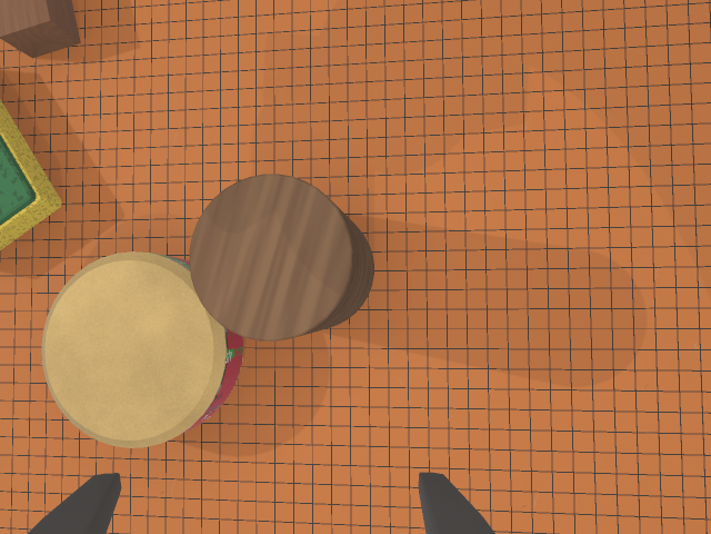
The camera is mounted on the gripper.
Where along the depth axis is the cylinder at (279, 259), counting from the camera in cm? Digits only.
21.8

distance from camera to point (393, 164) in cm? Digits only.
30.4

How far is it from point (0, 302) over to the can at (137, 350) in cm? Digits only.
9.8

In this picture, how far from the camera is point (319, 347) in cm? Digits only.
30.3

